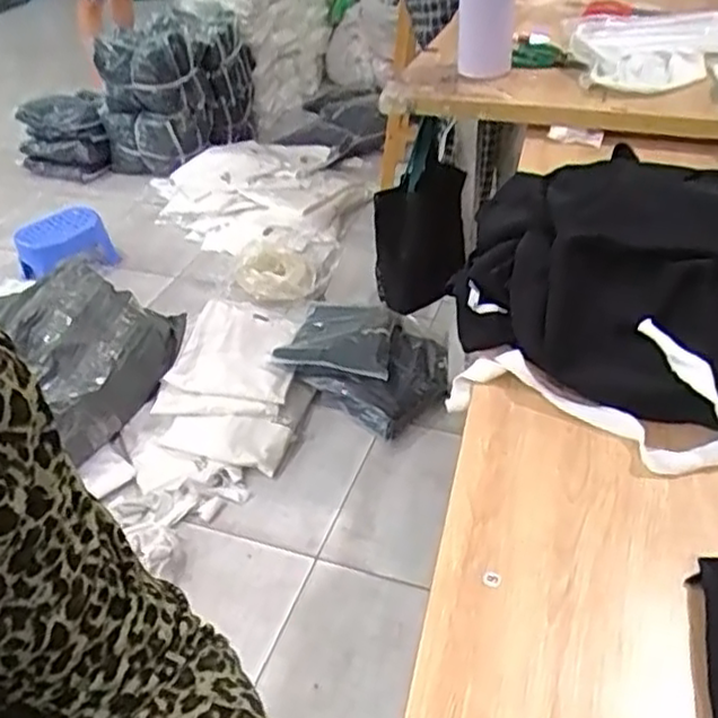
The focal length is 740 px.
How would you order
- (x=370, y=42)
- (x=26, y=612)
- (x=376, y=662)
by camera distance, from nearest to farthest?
(x=26, y=612)
(x=376, y=662)
(x=370, y=42)

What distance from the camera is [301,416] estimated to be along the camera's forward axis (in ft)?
5.461

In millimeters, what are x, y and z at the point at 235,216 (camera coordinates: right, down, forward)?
(-370, -427, 2224)

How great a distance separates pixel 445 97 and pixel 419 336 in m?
0.780

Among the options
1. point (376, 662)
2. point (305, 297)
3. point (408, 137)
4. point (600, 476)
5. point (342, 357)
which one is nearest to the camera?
point (600, 476)

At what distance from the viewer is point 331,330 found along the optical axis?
174.5cm

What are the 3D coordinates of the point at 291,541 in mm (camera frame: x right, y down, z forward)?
(-128, 348, 1419)

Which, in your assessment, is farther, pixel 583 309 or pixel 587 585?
pixel 583 309

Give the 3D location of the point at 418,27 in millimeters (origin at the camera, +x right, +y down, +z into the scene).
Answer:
(134, -746, 1674)

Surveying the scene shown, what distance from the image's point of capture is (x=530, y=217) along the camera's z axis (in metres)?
0.745

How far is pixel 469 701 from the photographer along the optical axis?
439mm

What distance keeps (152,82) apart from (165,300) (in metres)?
0.696

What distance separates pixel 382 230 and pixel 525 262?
0.694 m

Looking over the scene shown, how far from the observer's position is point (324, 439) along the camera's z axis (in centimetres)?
162.5

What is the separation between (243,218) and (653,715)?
6.445 feet

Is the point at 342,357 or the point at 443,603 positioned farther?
the point at 342,357

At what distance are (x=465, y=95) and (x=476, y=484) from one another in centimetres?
65.2

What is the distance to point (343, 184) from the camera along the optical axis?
2287mm

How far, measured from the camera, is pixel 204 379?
1642 millimetres

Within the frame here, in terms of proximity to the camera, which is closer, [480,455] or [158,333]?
[480,455]

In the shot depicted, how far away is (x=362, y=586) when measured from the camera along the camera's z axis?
1333 millimetres

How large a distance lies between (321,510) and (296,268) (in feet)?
2.551

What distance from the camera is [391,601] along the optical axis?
4.285 ft
